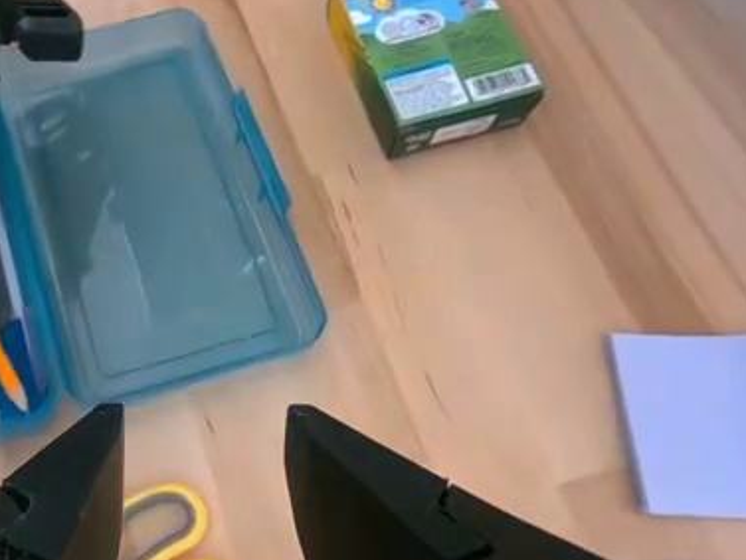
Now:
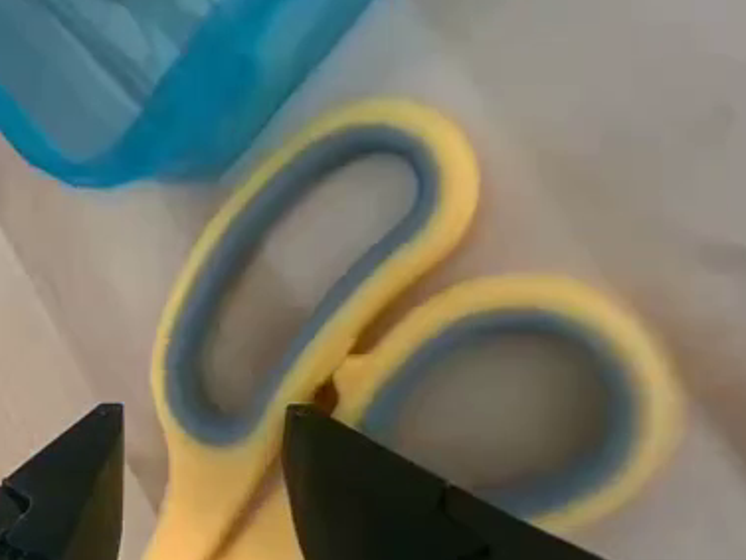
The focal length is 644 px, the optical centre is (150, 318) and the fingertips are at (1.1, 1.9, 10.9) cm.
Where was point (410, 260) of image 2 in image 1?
[180, 545]
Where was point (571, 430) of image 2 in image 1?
out of view
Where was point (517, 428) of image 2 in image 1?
out of view
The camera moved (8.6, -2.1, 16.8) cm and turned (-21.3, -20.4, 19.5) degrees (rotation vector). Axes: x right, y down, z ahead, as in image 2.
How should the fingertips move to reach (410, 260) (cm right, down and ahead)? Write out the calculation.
Match in image 1: (180, 545)
Lens distortion: small
Without the rotation = (180, 545) rotated by (21.3, 20.4, -19.5) degrees = (453, 244)
Parallax in x = 453 - 410 = 43 px
Pixels from centre = 453 - 150 = 303 px
Depth = (focal length * move right - pixels from centre * move ahead) / parallax = (644 * 8.6 - 303 * 16.8) / 43 = (5538.4 - 5090.4) / 43 = 448 / 43 = 10.4 cm
Right of the camera = (x - centre x) * depth / focal length = (410 - 150) * 10.4 / 644 = 4.2 cm
Down from the camera = (y - centre y) * depth / focal length = (260 - 318) * 10.4 / 644 = -0.9 cm
From the fingertips = (right, down, depth) - fingertips = (4.2, -0.9, 10.4) - (1.1, 1.9, 10.9) = (3.1, -2.8, -0.5) cm
Between the fingers? no
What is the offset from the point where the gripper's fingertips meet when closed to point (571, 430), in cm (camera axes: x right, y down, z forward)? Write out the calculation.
Match in image 1: out of view, so can't triangulate
Estimated depth: about 9.6 cm
Right of the camera = (x - centre x) * depth / focal length = (571 - 150) * 9.6 / 644 = 6.3 cm
Down from the camera = (y - centre y) * depth / focal length = (430 - 318) * 9.6 / 644 = 1.7 cm
From the fingertips = (right, down, depth) - fingertips = (6.3, 1.7, 9.6) - (1.1, 1.9, 10.9) = (5.2, -0.2, -1.3) cm
Between the fingers? no
